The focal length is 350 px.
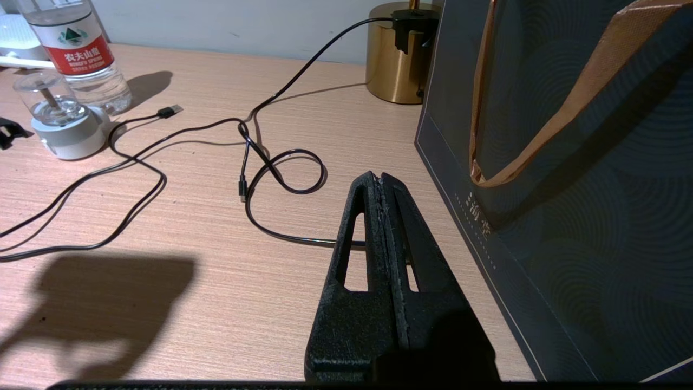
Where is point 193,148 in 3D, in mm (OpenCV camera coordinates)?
(-197, -64, 428)

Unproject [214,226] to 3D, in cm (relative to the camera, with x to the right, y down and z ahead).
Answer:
(-13.7, 2.8, 34.5)

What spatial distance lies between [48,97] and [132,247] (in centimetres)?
21.1

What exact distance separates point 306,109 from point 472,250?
304mm

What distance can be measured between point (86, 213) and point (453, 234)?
382mm

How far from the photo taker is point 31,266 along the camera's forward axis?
1.006ft

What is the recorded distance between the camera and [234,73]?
1.839ft

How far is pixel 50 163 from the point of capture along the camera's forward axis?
400 millimetres

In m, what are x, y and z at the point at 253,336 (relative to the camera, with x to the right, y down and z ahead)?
(-0.076, 0.110, 0.271)

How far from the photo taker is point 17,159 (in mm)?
404

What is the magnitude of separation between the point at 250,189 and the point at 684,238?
347mm

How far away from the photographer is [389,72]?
1.598 ft

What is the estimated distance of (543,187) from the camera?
22.4cm

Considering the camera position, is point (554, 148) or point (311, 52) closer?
point (554, 148)

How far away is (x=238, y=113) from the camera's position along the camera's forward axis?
19.01 inches

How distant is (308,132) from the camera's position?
18.04 inches

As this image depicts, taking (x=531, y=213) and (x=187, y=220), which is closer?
(x=531, y=213)

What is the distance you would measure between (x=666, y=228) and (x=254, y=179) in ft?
1.14

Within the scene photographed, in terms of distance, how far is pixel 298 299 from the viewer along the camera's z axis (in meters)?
0.29

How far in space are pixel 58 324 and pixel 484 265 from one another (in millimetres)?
366

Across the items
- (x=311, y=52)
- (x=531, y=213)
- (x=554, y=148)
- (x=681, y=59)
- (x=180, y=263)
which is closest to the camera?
(x=681, y=59)

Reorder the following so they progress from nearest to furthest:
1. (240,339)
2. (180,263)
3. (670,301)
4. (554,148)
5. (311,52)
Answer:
1. (670,301)
2. (554,148)
3. (240,339)
4. (180,263)
5. (311,52)

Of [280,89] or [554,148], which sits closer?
[554,148]
